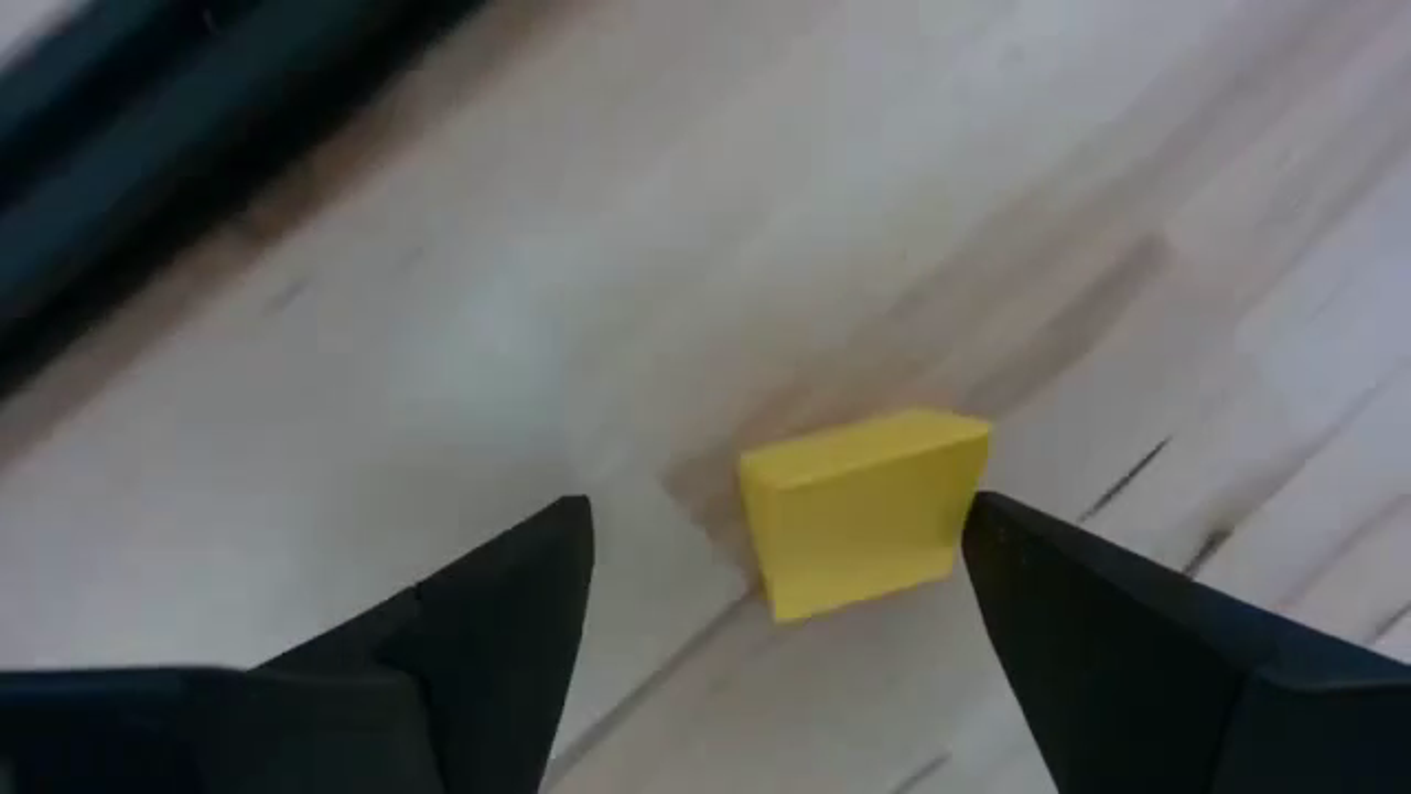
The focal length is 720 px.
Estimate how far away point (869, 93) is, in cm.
11.1
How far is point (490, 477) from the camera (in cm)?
10.9
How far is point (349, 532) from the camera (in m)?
0.11
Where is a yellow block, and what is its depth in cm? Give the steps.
Location: (860, 492)
Edge pixels: (754, 540), (977, 480)
Size in pixels = sqrt((977 - 754)^2 + (540 - 480)^2) = 231 px
True size: about 3.2 cm
Depth = focal length * true size / size in pixels = 720 * 3.2 / 231 = 10.0 cm
